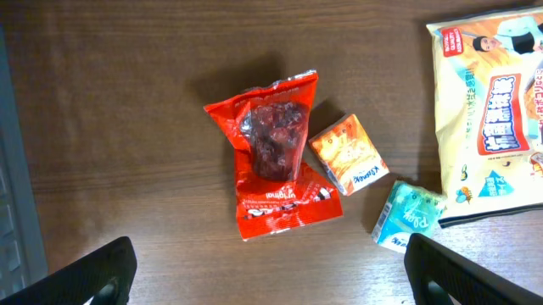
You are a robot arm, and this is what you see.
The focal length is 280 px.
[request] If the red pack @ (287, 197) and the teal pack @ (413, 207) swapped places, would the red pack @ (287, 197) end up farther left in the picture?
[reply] no
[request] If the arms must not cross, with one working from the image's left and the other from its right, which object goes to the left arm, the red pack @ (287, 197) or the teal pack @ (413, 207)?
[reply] the red pack
